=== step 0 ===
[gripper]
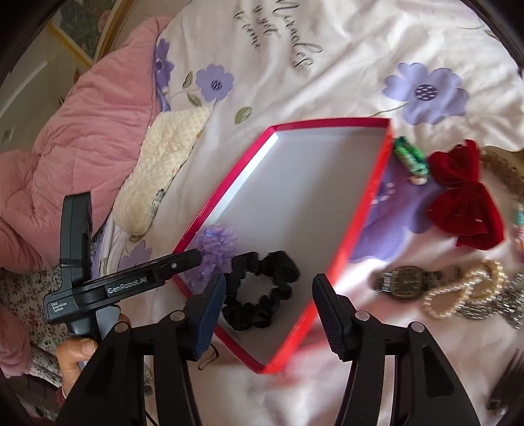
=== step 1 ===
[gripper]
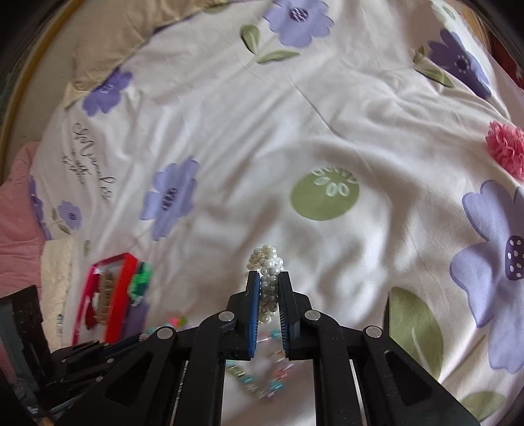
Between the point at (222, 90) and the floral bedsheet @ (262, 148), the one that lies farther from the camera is the point at (222, 90).
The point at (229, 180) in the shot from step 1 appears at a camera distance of 273mm.
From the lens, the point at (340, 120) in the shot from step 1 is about 244mm away.
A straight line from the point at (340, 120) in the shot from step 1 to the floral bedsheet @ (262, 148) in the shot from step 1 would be 119mm long.
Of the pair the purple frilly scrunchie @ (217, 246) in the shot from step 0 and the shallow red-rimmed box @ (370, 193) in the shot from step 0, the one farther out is the purple frilly scrunchie.
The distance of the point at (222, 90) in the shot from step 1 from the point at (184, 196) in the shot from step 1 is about 241mm.
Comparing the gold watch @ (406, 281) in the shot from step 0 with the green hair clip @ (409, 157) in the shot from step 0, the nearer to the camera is the gold watch.
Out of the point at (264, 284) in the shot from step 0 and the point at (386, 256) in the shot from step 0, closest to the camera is the point at (386, 256) in the shot from step 0.
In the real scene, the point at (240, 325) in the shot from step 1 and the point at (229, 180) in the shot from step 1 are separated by 226mm, point to point.
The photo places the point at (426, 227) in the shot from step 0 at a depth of 142mm.
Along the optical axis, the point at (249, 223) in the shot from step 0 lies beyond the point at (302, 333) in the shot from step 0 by 127mm.
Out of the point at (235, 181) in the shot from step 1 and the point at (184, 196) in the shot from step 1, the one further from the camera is the point at (184, 196) in the shot from step 1.
